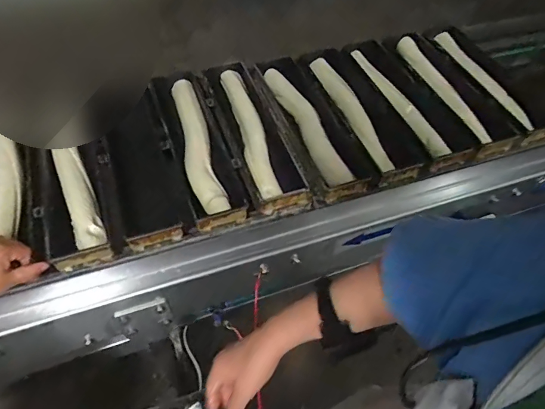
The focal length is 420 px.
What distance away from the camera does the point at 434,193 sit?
0.811 meters

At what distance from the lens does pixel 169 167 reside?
0.767 meters

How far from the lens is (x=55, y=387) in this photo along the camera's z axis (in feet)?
3.986

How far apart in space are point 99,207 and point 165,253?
146 mm

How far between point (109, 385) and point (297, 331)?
93.0 centimetres

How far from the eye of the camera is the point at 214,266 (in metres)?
0.718

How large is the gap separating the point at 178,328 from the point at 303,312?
804mm

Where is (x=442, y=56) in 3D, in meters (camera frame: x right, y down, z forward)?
(0.442, -0.385, 1.088)

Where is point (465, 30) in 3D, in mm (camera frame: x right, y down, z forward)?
(525, -473, 1133)

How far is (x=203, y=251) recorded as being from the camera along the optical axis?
713mm

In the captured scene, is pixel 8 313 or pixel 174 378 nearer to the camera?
pixel 8 313

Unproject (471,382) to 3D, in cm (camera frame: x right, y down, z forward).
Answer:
(11.7, 10.4, 24.5)

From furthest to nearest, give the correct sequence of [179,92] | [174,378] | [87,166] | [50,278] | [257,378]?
1. [174,378]
2. [179,92]
3. [87,166]
4. [50,278]
5. [257,378]

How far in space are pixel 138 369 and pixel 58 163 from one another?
68.2 cm

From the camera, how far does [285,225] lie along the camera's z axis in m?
0.749

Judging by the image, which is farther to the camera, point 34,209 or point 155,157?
point 155,157

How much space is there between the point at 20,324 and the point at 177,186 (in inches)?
13.10

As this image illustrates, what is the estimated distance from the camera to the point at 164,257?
692 mm

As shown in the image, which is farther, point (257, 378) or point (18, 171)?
point (18, 171)

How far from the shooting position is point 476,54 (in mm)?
1176

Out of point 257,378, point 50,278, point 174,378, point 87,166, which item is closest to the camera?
point 257,378

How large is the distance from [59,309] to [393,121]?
28.47 inches

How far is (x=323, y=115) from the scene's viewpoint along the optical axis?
2.877ft
